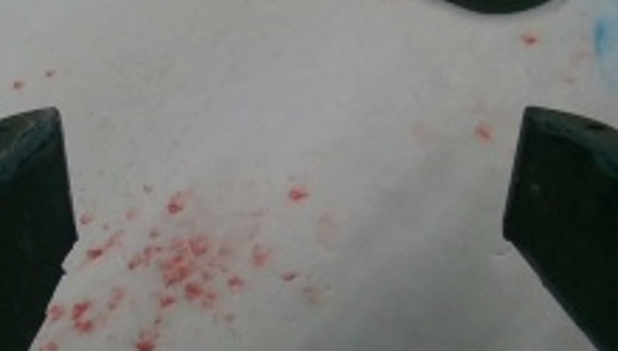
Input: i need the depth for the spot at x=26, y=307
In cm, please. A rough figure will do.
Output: The depth is 9 cm.
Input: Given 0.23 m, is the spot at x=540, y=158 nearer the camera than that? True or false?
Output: true
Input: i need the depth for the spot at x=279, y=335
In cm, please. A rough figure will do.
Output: It's 13 cm away.
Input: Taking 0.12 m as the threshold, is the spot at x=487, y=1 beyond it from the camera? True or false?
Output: true
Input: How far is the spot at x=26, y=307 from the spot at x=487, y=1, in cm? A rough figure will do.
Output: Approximately 13 cm.
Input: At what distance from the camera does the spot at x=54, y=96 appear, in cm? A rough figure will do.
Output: I'd estimate 19 cm.
